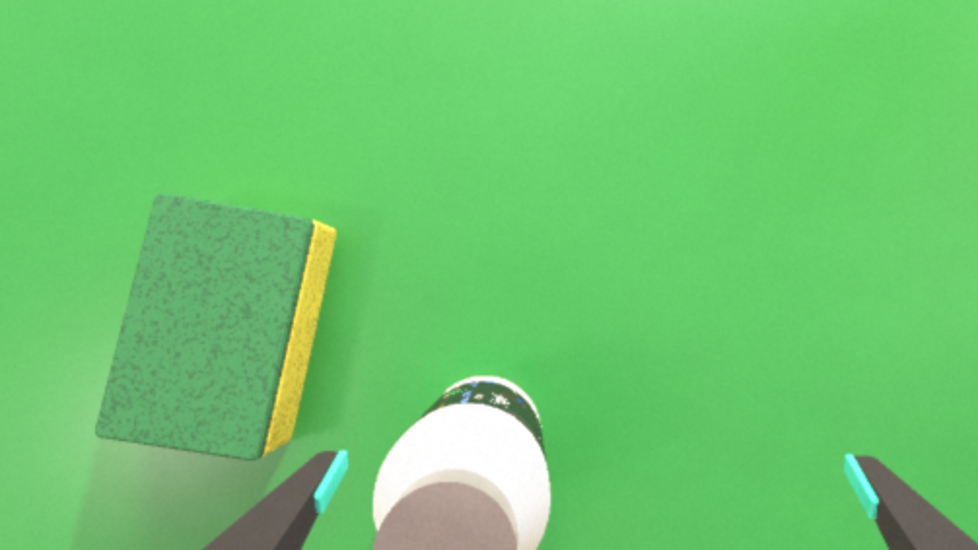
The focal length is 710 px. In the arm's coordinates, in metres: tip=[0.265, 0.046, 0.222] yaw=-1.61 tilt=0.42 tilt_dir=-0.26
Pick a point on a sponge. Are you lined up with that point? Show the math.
Sponge: at (216, 329)
Going straight down, the gripper lands at: (561, 389)
Offset right in the picture ≈ -0.123 m
Offset up in the picture ≈ 0.025 m
Picture right, in the arm's axes = (cos(yaw), sin(yaw)) = (cos(-1.61), sin(-1.61)) = (-0.039, -0.999)
Picture up, in the arm's axes = (-sin(yaw), cos(yaw)) = (0.999, -0.039)
Move = offset right · picture right + offset up · picture up = -0.123 · (-0.039, -0.999) + 0.025 · (0.999, -0.039) = (0.030, 0.122) m
Goal = tip + move = (0.265, 0.046) + (0.030, 0.122) = (0.295, 0.168) m
Distance to move = √(0.030² + 0.122²) = 0.126 m
Lined up (within 0.02 m)? 0.126 ≥ 0.02, so no
